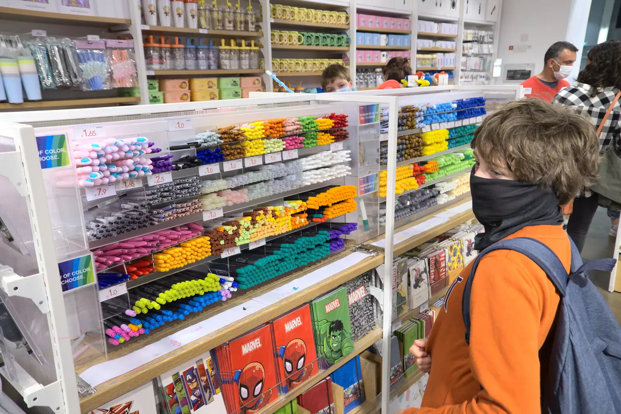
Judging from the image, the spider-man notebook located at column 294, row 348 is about 0.21 m long.
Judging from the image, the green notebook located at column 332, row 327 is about 0.21 m long.
